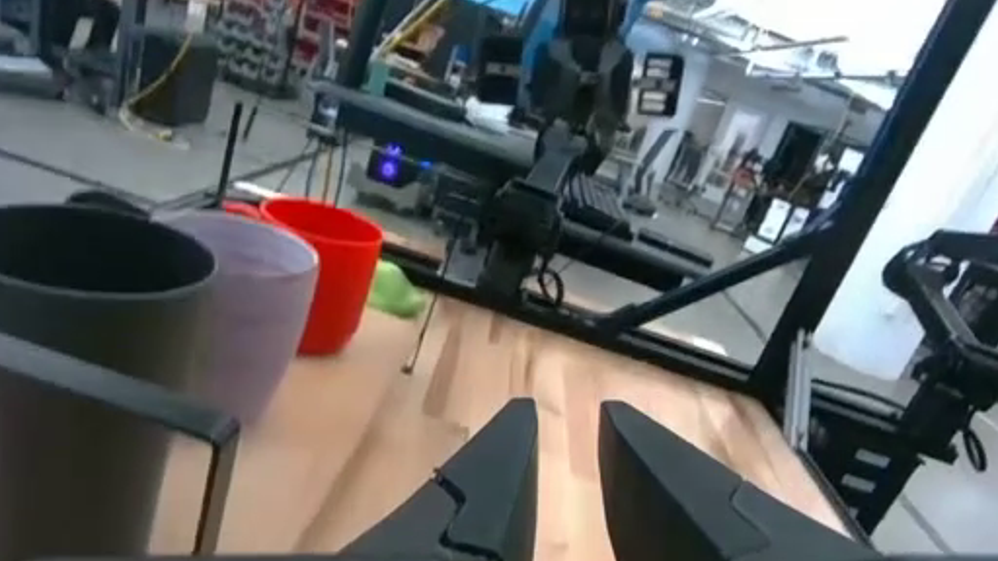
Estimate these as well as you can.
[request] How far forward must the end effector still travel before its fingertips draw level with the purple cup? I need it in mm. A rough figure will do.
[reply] 203
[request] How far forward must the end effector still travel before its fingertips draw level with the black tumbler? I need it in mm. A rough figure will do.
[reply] 127
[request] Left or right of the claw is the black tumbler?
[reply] left
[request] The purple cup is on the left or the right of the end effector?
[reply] left
